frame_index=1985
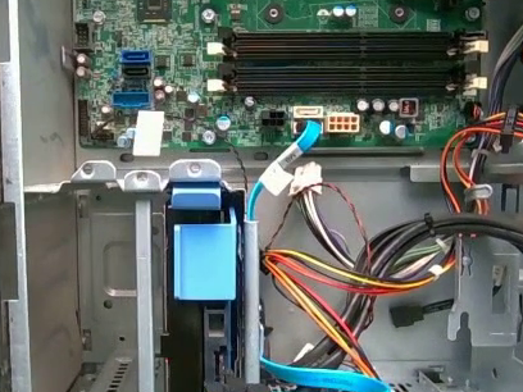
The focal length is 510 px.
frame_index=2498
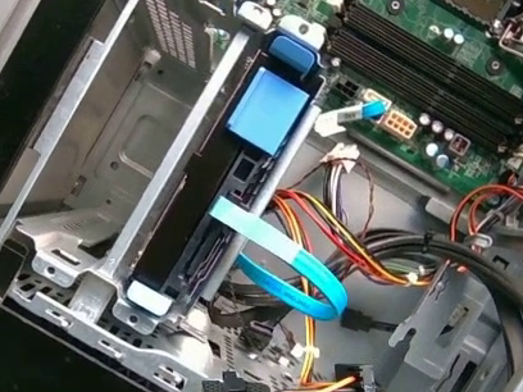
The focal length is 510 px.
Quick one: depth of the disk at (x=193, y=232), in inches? 7.5
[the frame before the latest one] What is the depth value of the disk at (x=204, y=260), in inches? 6.7
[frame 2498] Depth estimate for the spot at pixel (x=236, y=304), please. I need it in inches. 11.0
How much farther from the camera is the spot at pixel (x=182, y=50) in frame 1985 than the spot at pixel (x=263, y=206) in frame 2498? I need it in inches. 4.1
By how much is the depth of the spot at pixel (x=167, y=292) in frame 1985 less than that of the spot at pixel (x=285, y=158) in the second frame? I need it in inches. 1.1
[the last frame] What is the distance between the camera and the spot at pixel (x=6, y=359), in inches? 6.5
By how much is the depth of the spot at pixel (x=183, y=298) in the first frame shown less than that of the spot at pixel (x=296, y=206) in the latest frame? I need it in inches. 6.6
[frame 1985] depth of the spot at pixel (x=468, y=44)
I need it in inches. 12.0
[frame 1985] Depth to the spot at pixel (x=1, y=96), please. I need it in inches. 6.0
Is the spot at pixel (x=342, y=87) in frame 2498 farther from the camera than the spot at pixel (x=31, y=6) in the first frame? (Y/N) Y
